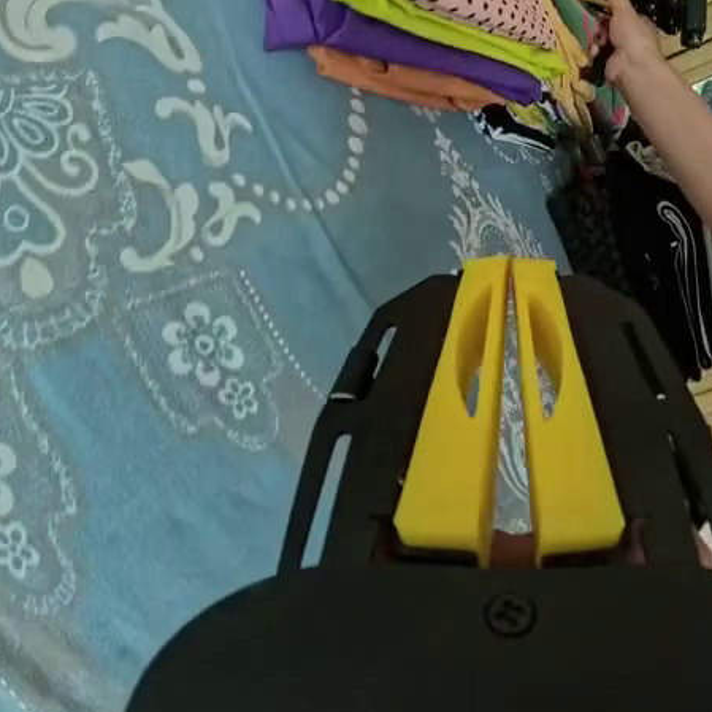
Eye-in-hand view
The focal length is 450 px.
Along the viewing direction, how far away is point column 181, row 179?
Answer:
0.196 meters.
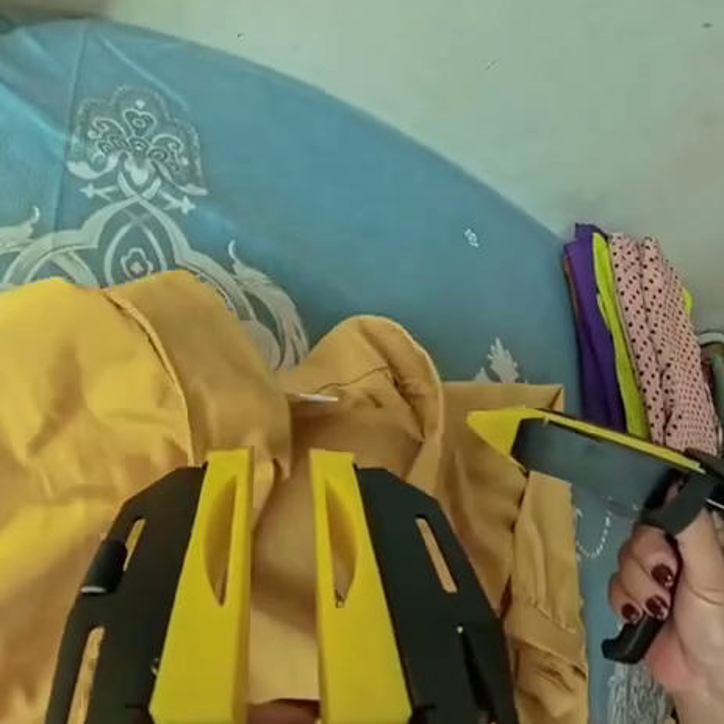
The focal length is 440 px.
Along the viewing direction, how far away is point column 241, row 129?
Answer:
0.345 meters.
